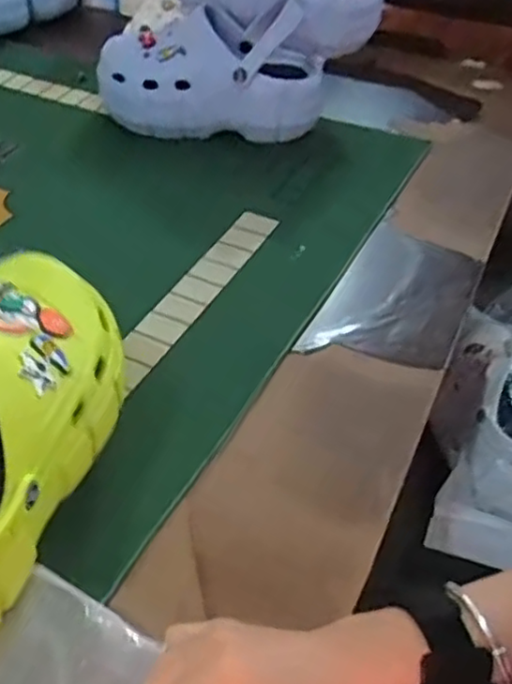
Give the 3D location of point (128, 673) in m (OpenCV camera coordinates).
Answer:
(-0.072, 0.189, 0.353)

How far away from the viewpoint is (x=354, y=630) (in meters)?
0.363

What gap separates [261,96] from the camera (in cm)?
84.6

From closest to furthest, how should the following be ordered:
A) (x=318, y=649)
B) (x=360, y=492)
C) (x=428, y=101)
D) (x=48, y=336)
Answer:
(x=318, y=649) → (x=48, y=336) → (x=360, y=492) → (x=428, y=101)

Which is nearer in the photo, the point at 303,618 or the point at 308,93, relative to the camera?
the point at 303,618

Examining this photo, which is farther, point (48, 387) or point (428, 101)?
point (428, 101)

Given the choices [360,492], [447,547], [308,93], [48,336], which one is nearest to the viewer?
[48,336]

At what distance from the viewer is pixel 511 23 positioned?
1167 mm

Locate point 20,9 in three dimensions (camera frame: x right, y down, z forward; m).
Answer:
(-0.383, -0.525, 1.101)

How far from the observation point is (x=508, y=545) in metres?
0.723

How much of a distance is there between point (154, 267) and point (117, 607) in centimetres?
58.7

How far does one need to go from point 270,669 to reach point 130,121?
0.730m

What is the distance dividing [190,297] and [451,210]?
2.091ft

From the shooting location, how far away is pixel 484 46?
1220mm

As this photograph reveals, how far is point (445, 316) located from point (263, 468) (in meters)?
0.273

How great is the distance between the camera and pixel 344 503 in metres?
0.476

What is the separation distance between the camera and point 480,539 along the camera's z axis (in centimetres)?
72.6

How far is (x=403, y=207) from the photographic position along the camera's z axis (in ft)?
3.803

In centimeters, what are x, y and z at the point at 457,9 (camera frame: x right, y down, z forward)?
(30.2, -50.7, 118.0)

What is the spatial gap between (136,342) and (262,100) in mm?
407

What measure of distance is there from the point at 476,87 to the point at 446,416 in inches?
21.24

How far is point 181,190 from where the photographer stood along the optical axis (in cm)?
86.2

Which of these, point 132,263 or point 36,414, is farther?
point 132,263
